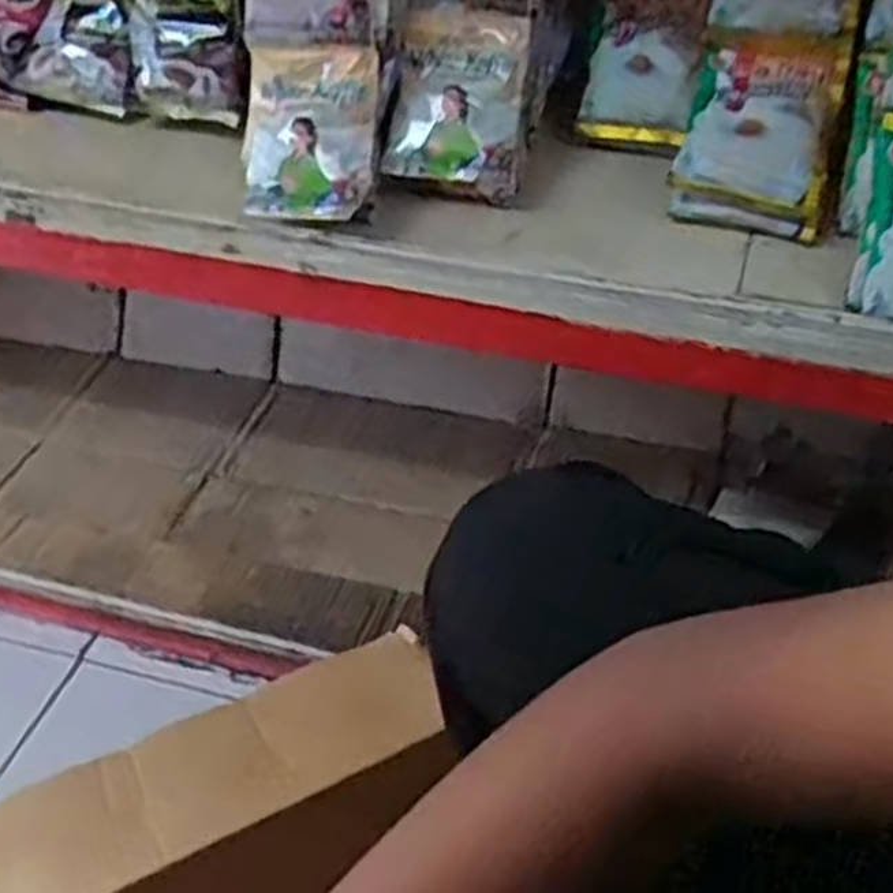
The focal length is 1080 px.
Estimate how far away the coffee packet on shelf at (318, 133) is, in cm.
65.9
